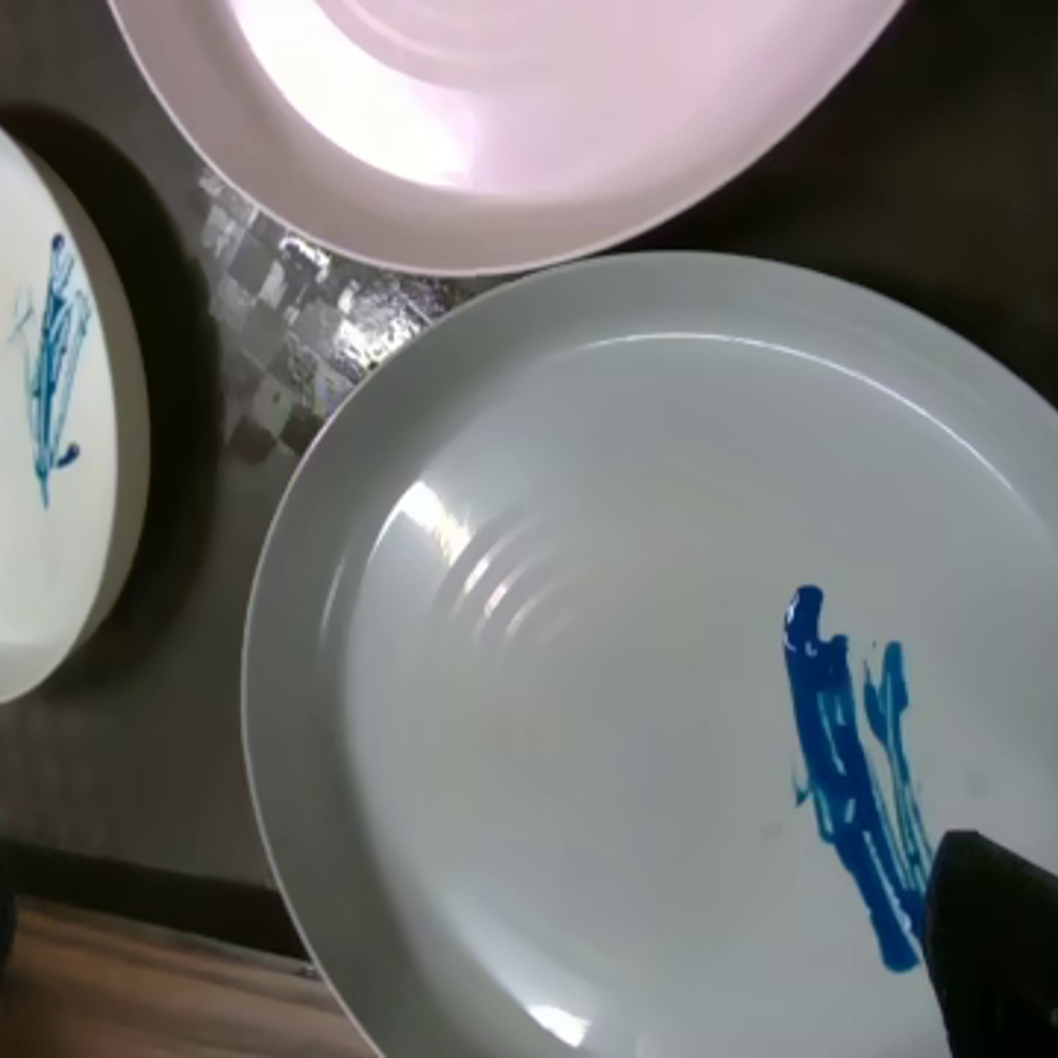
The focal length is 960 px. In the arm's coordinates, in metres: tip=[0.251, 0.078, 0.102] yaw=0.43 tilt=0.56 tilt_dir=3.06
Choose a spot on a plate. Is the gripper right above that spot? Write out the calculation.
Plate: pixel (721, 612)
Spot straight below the gripper: (730, 626)
Gap right in the picture ≈ -0.002 m
Gap up in the picture ≈ 0.002 m
Picture right, in the arm's axes = (cos(yaw), sin(yaw)) = (cos(0.43), sin(0.43)) = (0.909, 0.417)
Picture up, in the arm's axes = (-sin(yaw), cos(yaw)) = (-0.417, 0.909)
Move = gap right · picture right + gap up · picture up = -0.002 · (0.909, 0.417) + 0.002 · (-0.417, 0.909) = (-0.003, 0.001) m
Goal = tip + move = (0.251, 0.078) + (-0.003, 0.001) = (0.248, 0.079) m
Distance to move = √((-0.003)² + 0.001²) = 0.003 m
Lined up (within 0.02 m)? 0.003 < 0.02, so yes
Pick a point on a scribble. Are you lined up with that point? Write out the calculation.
Scribble: pixel (883, 850)
Spot straight below the gripper: (730, 626)
Gap right in the picture ≈ 0.031 m
Gap up in the picture ≈ -0.038 m
Picture right, in the arm's axes = (cos(yaw), sin(yaw)) = (cos(0.43), sin(0.43)) = (0.909, 0.417)
Picture up, in the arm's axes = (-sin(yaw), cos(yaw)) = (-0.417, 0.909)
Move = gap right · picture right + gap up · picture up = 0.031 · (0.909, 0.417) + (-0.038) · (-0.417, 0.909) = (0.044, -0.022) m
Goal = tip + move = (0.251, 0.078) + (0.044, -0.022) = (0.295, 0.056) m
Distance to move = √(0.044² + (-0.022)²) = 0.049 m
Lined up (within 0.02 m)? 0.049 ≥ 0.02, so no
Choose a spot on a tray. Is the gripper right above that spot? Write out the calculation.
Tray: pixel (977, 186)
Spot straight below the gripper: (730, 626)
Gap right in the picture ≈ 0.036 m
Gap up in the picture ≈ 0.080 m
Picture right, in the arm's axes = (cos(yaw), sin(yaw)) = (cos(0.43), sin(0.43)) = (0.909, 0.417)
Picture up, in the arm's axes = (-sin(yaw), cos(yaw)) = (-0.417, 0.909)
Move = gap right · picture right + gap up · picture up = 0.036 · (0.909, 0.417) + 0.080 · (-0.417, 0.909) = (-0.001, 0.088) m
Goal = tip + move = (0.251, 0.078) + (-0.001, 0.088) = (0.250, 0.166) m
Distance to move = √((-0.001)² + 0.088²) = 0.088 m
Lined up (within 0.02 m)? 0.088 ≥ 0.02, so no
